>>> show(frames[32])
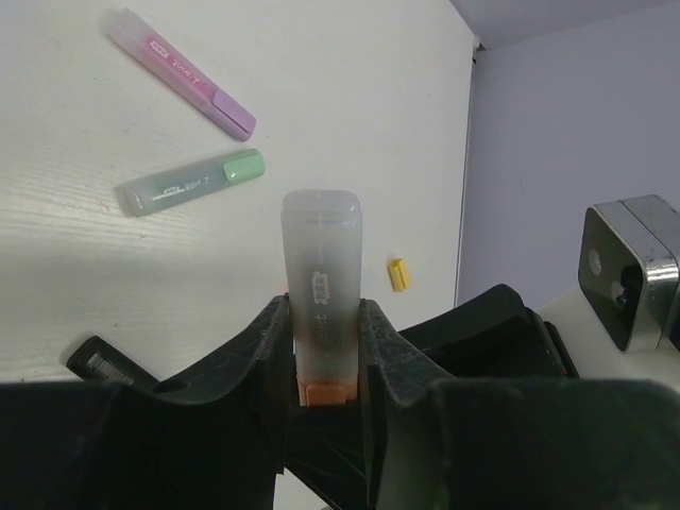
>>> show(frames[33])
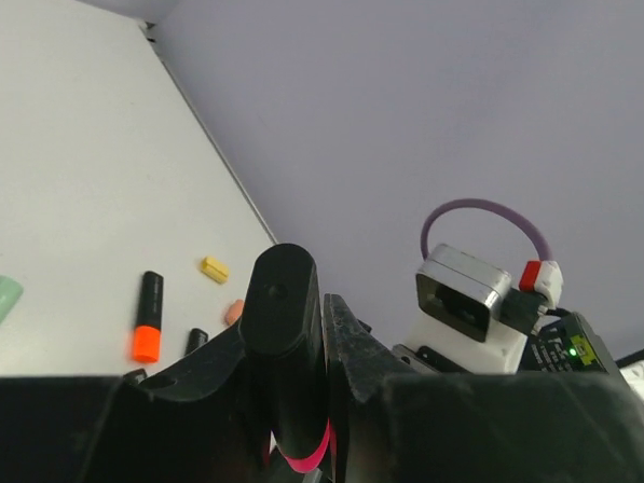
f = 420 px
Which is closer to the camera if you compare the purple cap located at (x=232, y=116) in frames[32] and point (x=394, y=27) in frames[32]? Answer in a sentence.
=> Between the purple cap located at (x=232, y=116) in frames[32] and point (x=394, y=27) in frames[32], the one that comes first in depth is the purple cap located at (x=232, y=116) in frames[32].
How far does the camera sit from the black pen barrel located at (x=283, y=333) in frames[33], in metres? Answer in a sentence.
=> From where the picture was taken, the black pen barrel located at (x=283, y=333) in frames[33] is about 0.076 m away.
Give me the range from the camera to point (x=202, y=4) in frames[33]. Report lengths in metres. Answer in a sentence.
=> In camera coordinates, point (x=202, y=4) in frames[33] has a depth of 0.750 m.
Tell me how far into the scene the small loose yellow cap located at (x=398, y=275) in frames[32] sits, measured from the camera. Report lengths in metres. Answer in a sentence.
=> Looking through the camera, the small loose yellow cap located at (x=398, y=275) in frames[32] is about 0.529 m away.
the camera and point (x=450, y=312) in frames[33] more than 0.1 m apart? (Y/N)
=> Y.
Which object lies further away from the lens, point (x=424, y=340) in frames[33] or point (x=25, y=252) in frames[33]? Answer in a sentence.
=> Checking point (x=424, y=340) in frames[33] against point (x=25, y=252) in frames[33], the farther from the camera turns out to be point (x=25, y=252) in frames[33].
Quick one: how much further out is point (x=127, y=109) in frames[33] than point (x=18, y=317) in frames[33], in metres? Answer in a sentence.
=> Taking point (x=18, y=317) in frames[33] as the reference, point (x=127, y=109) in frames[33] is farther away by 0.251 m.
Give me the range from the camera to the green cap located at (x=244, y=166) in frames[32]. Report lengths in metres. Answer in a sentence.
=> In camera coordinates, the green cap located at (x=244, y=166) in frames[32] has a depth of 0.332 m.
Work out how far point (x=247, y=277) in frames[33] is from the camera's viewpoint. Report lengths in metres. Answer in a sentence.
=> Point (x=247, y=277) in frames[33] is at a depth of 0.641 m.
